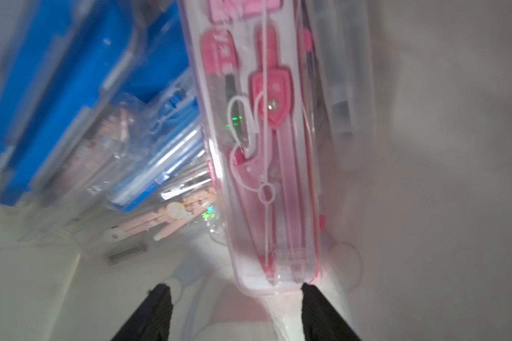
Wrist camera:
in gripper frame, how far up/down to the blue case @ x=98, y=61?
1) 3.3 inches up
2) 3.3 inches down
1
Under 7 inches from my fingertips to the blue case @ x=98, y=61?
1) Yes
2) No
1
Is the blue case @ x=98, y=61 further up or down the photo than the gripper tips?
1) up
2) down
1
